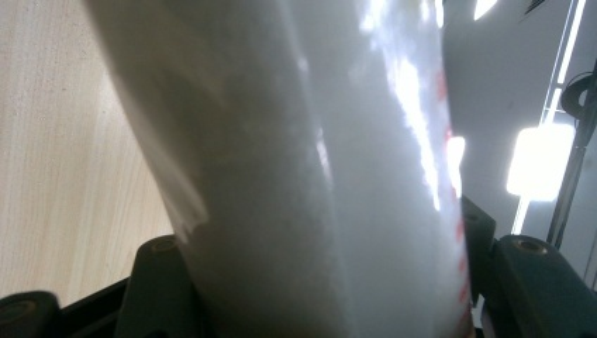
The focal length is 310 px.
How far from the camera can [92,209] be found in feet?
0.711

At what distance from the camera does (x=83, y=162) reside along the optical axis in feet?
0.652

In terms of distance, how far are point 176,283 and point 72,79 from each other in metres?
0.171

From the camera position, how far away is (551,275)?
0.061 metres

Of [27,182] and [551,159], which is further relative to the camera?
[551,159]

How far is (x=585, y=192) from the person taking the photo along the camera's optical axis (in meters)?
1.468

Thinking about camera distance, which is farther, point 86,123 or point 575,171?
point 575,171

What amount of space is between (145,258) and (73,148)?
0.530 ft

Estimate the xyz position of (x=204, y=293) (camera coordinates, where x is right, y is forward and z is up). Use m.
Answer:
(-0.019, 0.062, -0.025)

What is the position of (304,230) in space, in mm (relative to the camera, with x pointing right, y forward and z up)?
(1, 52, -11)

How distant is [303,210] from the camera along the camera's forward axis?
0.051 meters

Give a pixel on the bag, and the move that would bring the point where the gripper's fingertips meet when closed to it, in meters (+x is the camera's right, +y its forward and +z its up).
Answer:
(310, 175), offset (-0.007, -0.063, 0.005)

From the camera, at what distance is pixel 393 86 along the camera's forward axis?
0.049m

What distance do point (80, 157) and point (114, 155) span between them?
0.110ft

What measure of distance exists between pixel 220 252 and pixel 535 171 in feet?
6.163

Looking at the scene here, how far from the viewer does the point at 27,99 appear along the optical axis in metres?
0.152

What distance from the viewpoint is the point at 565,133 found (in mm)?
1429

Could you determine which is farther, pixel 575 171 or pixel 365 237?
pixel 575 171
